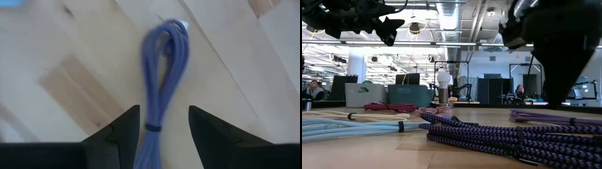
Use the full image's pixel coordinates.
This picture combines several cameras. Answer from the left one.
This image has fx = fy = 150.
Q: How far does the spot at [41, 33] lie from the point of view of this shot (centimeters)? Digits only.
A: 12.0
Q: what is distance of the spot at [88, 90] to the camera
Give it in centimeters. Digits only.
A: 13.3
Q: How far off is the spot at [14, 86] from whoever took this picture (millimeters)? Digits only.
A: 129
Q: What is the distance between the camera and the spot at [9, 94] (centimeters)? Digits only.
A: 13.0
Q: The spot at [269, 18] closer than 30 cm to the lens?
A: Yep.
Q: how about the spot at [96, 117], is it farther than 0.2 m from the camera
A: Nope.
